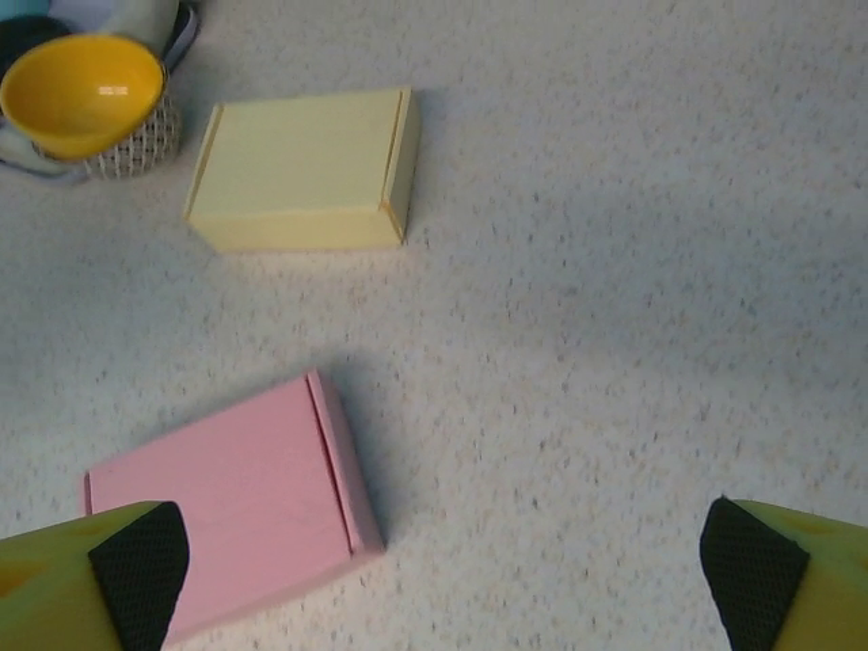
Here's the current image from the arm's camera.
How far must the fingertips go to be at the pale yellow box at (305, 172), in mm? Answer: 312
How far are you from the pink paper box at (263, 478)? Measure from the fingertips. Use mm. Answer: 215
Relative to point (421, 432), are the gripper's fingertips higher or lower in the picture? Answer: lower
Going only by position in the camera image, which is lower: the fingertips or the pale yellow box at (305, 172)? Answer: the fingertips
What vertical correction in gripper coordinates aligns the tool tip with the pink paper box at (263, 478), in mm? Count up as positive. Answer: -123
